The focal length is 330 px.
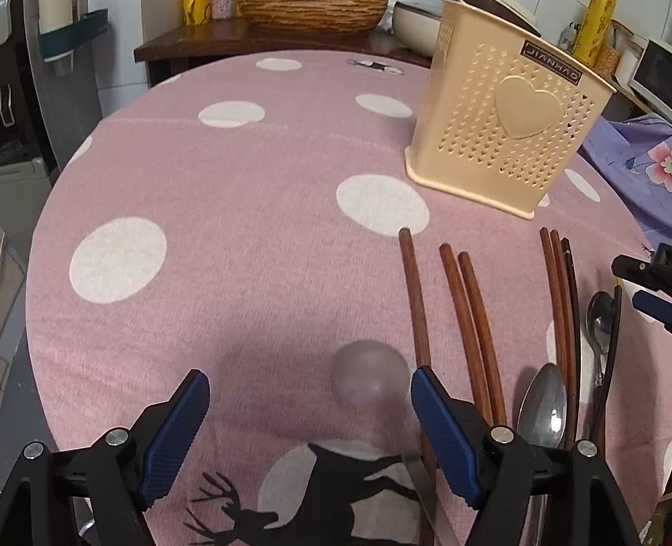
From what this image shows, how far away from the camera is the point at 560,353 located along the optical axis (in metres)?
0.175

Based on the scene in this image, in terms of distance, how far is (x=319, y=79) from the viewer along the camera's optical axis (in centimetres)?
39.0

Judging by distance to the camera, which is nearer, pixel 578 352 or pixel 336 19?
pixel 578 352

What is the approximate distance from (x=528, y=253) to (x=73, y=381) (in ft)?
1.061

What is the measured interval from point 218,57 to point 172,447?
0.764 m

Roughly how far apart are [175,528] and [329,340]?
118 millimetres

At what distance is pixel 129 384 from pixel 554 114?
32.0 centimetres

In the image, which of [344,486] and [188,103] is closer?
[344,486]

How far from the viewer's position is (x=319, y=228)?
207 millimetres

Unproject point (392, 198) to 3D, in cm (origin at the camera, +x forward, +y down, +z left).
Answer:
(24.0, -5.6, -4.3)

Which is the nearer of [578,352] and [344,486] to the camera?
[344,486]

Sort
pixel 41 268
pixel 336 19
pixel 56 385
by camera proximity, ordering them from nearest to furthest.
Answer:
pixel 56 385, pixel 41 268, pixel 336 19

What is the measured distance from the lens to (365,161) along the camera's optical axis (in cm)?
26.7

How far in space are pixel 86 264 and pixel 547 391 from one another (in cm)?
27.9

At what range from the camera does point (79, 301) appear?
0.470ft

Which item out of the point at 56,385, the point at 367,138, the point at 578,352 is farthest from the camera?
the point at 367,138

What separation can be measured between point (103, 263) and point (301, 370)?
0.453 ft

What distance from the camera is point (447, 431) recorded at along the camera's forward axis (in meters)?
0.076

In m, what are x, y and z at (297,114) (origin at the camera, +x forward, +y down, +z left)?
(0.307, -0.166, 0.038)

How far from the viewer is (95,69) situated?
54.7 centimetres

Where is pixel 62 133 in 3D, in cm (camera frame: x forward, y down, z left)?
(50.4, -34.4, 63.4)

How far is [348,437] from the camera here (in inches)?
5.16

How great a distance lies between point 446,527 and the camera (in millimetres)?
108
